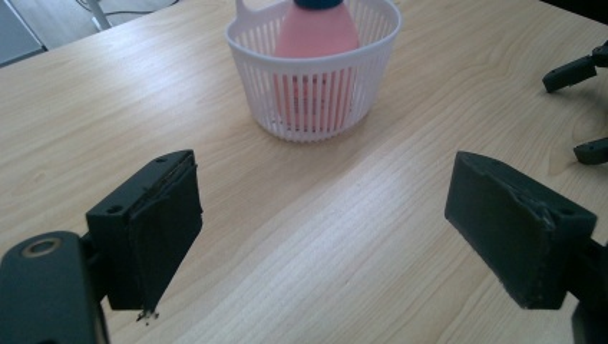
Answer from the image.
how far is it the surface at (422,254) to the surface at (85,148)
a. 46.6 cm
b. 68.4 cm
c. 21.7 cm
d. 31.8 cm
d
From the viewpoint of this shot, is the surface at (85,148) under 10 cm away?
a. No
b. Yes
a
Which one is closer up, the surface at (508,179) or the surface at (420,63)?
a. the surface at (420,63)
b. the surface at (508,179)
b
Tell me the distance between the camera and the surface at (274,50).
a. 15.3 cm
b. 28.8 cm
b
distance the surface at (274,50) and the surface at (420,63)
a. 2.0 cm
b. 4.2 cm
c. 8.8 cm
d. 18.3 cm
d
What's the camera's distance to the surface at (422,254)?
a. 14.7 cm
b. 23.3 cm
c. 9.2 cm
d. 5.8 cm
b
